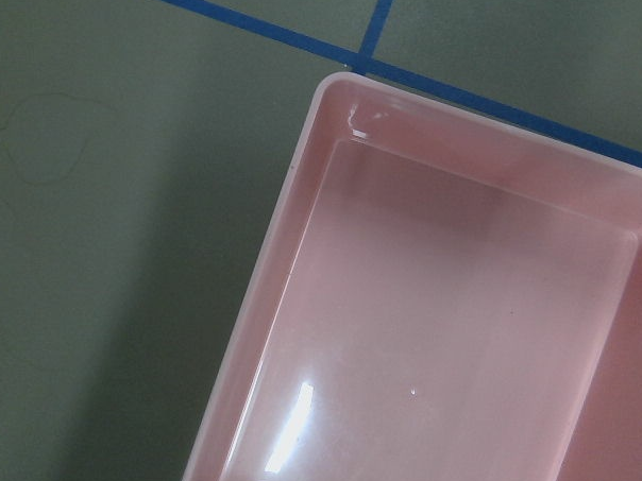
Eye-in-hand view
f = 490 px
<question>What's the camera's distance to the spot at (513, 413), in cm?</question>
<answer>33.9 centimetres</answer>
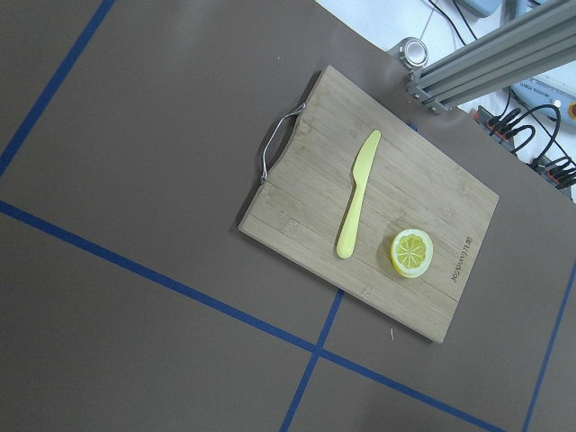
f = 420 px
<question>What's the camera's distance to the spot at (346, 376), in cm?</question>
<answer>53.6 centimetres</answer>
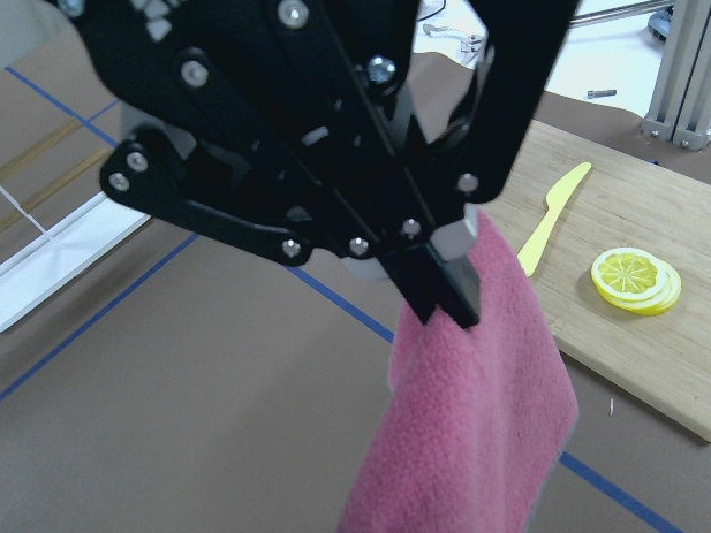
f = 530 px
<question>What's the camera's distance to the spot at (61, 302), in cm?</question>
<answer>66.0 centimetres</answer>
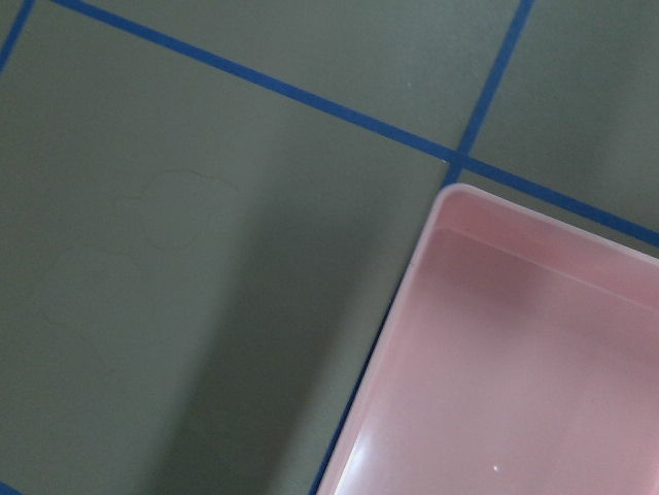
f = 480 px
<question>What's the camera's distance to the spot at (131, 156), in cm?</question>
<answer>40.2 centimetres</answer>
